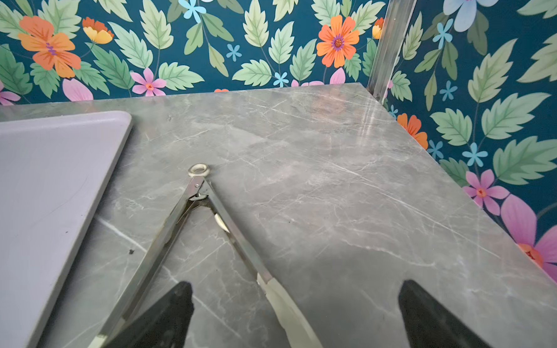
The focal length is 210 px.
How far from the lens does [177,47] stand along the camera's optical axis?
1.270ft

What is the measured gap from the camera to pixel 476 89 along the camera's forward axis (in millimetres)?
269

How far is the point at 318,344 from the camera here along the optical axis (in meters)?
0.149

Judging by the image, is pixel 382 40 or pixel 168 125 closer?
pixel 168 125

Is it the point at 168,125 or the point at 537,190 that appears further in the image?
the point at 168,125

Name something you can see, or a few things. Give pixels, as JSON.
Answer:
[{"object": "flat lilac tray", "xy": [38, 200]}]

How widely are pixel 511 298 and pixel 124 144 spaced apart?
437 mm

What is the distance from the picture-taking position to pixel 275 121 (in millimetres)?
344

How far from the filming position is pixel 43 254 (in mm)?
201

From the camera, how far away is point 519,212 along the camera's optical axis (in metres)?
0.236

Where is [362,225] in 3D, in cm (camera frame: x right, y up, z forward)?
(8.7, -4.9, 21.0)

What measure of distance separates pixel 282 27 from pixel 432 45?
10.19 inches

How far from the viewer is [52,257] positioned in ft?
0.649

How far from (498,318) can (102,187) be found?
38.0 cm

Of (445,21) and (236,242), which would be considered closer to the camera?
(236,242)

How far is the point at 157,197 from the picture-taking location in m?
0.244

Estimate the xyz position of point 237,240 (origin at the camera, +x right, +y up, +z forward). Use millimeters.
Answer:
(-36, -57, 195)

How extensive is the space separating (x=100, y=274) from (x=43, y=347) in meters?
0.045
